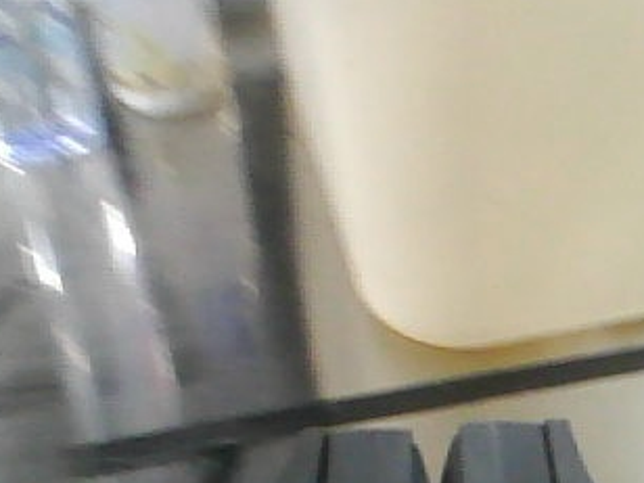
Input: Which is closer to where the photo was taken from, the point at (162, 295) or the point at (586, 270)?
Output: The point at (586, 270).
Input: What's the camera depth reading for the point at (122, 375) in metres?
Output: 0.436 meters.
Input: From the camera's point of view, is the point at (392, 168) more than 0.1 meters away? Yes or no?
Output: Yes.
Input: Straight-line distance, the point at (162, 295) to the point at (379, 381) in metres?
Output: 0.117 meters.
Input: Is distance camera to the point at (7, 404) smaller than 0.17 meters? Yes or no?
Output: No.
Input: What's the range from the camera to the point at (379, 381) in metres?
Output: 0.414 meters.
Input: Please report the distance between the lens and the point at (402, 233). In metres, please.
Output: 0.376 meters.
